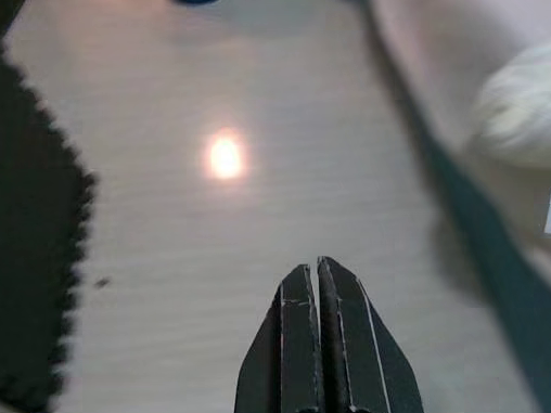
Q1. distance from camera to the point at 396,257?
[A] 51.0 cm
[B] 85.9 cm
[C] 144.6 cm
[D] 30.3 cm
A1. B

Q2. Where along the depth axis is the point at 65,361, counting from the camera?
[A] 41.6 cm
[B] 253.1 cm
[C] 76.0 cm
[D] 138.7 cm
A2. C

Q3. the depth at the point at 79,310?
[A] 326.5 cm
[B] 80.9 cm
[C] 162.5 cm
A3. B

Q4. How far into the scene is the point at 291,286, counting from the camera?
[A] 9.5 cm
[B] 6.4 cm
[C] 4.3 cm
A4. A

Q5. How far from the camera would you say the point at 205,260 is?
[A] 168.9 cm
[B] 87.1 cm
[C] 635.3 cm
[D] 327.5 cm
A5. B

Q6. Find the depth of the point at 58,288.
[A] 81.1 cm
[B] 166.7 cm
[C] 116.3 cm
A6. A

